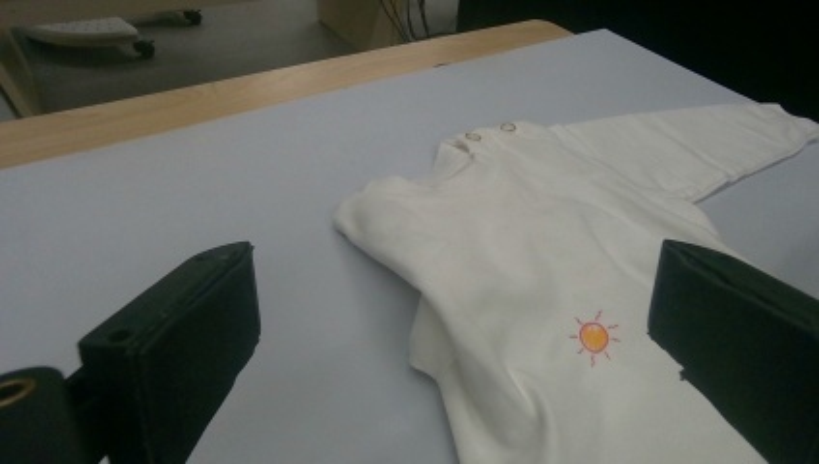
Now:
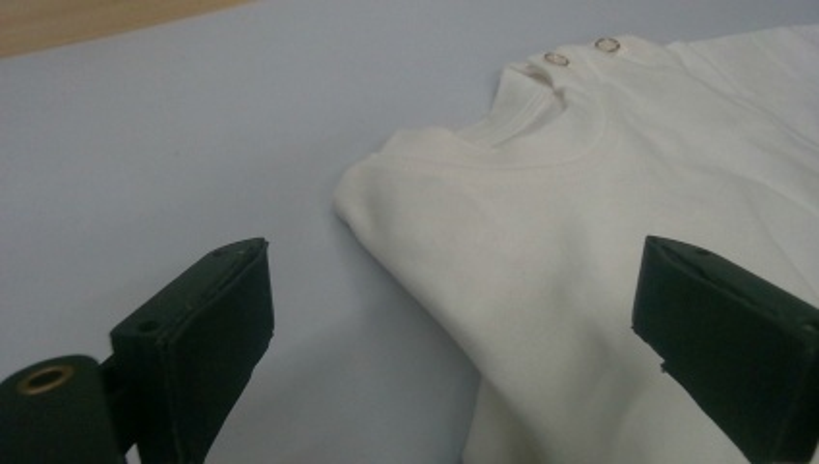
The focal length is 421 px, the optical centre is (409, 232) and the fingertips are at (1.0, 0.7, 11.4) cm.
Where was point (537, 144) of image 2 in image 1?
[456, 185]
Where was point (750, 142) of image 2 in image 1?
[593, 183]
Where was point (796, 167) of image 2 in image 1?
[619, 197]
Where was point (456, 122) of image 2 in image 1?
[410, 175]
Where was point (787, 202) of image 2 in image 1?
[610, 217]
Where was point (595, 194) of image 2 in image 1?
[488, 211]
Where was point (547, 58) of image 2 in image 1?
[467, 136]
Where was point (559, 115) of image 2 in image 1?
[471, 168]
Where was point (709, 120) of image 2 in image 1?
[568, 171]
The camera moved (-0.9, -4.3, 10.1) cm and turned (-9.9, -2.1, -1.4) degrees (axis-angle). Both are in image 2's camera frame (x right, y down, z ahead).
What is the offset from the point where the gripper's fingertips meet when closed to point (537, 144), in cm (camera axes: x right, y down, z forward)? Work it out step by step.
In image 1: (456, 185)
Lens distortion: small
Without the rotation = (456, 185) rotated by (9.9, 2.1, 1.4) degrees = (476, 110)
Disparity in x = 476 − 537 = -61 px
Pixels from centre = 476 − 409 = 67 px
Depth = (focal length × move right − pixels from centre × move ahead) ÷ disparity = (421 × (-0.9) − 67 × 10.1) ÷ (-61) = (-378.9 − 676.7) ÷ (-61) = -1055.6 ÷ (-61) = 17.3 cm
Right of the camera = (x − centre x) × depth ÷ focal length = (537 − 409) × 17.3 ÷ 421 = 5.3 cm
Down from the camera = (y − centre y) × depth ÷ focal length = (144 − 232) × 17.3 ÷ 421 = -3.6 cm
From the fingertips = (right, down, depth) − fingertips = (5.3, -3.6, 17.3) − (1.0, 0.7, 11.4) = (4.3, -4.3, 5.9) cm
Would closing now pinch that exact spot? no
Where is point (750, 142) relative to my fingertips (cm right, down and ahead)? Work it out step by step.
In image 1: (593, 183)
Lens distortion: small
Without the rotation = (593, 183) rotated by (9.9, 2.1, 1.4) degrees = (621, 110)
Disparity in x = 621 − 750 = -129 px
Pixels from centre = 621 − 409 = 212 px
Depth = (focal length × move right − pixels from centre × move ahead) ÷ disparity = (421 × (-0.9) − 212 × 10.1) ÷ (-129) = (-378.9 − 2141.2) ÷ (-129) = -2520.1 ÷ (-129) = 19.5 cm
Right of the camera ≈ 16.0 cm
Down from the camera ≈ -4.2 cm
From the fingertips = (right, down, depth) − fingertips = (16.0, -4.2, 19.5) − (1.0, 0.7, 11.4) = (15.0, -4.9, 8.1) cm
Would closing now pinch that exact spot? no
